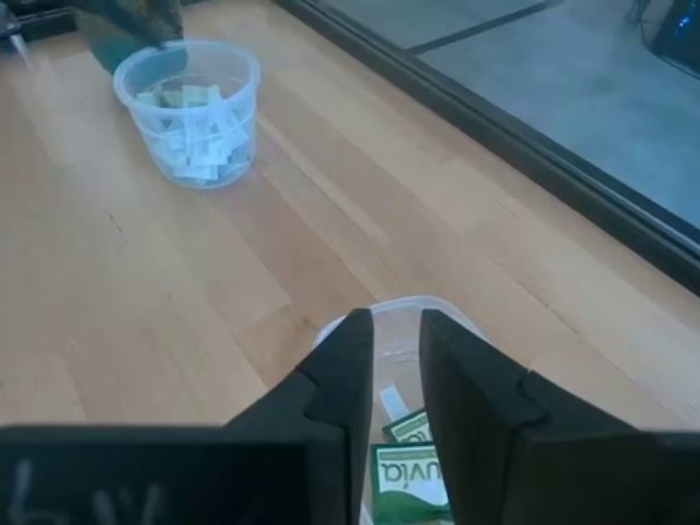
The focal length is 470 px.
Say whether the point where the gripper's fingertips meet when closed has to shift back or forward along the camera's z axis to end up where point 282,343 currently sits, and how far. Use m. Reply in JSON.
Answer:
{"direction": "forward", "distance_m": 0.196}

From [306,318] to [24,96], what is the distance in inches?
17.09

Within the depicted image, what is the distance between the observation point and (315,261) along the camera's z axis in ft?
1.162

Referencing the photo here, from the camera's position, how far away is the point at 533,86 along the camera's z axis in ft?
7.496

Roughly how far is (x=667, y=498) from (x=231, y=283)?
12.72 inches

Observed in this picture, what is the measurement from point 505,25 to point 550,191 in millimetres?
2811

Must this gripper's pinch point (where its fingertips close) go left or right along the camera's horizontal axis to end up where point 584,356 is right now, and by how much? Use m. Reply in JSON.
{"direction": "right", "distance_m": 0.138}

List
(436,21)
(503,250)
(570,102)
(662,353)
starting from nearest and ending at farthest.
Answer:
(662,353), (503,250), (570,102), (436,21)

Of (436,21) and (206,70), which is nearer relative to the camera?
(206,70)

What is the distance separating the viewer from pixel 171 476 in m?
0.034

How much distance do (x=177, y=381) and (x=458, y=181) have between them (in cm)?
28.3

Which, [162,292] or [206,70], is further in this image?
[206,70]

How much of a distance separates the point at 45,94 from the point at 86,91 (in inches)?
1.69

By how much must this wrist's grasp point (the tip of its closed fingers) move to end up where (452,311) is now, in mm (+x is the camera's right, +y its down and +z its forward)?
(59, 15, 209)

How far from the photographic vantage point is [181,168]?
1.249 feet

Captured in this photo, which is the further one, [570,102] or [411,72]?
[570,102]

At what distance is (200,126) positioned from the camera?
346 millimetres

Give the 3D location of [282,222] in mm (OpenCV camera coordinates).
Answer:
(-55, -33, 384)

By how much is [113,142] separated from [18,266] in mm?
159

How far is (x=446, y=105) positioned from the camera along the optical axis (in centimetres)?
48.3

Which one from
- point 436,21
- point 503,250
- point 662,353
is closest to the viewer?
point 662,353

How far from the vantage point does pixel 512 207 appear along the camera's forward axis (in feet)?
1.300

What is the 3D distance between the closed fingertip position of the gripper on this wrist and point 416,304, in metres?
0.213

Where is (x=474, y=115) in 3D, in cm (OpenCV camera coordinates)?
(12.3, -14.5, 46.3)

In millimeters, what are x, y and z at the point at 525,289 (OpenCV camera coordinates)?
(125, 19, 336)

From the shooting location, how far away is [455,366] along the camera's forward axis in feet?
0.262

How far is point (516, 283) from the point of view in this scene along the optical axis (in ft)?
1.113
